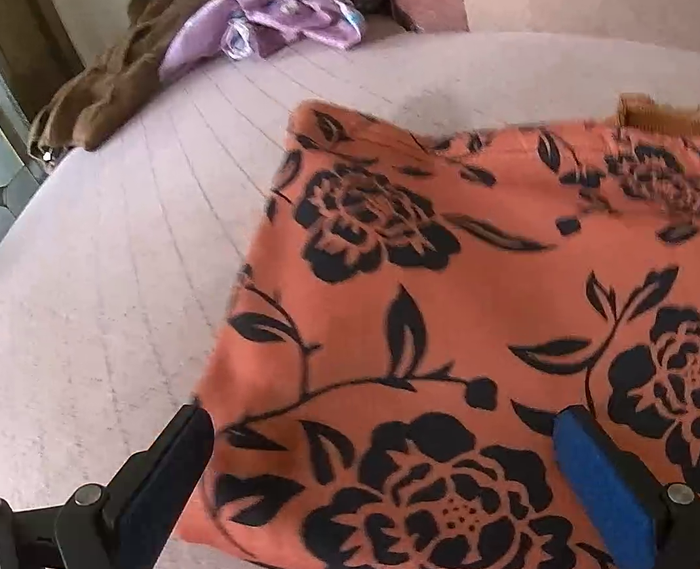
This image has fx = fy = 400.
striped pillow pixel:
Not visible.
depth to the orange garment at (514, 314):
0.128 m.
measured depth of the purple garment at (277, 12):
0.382 m.
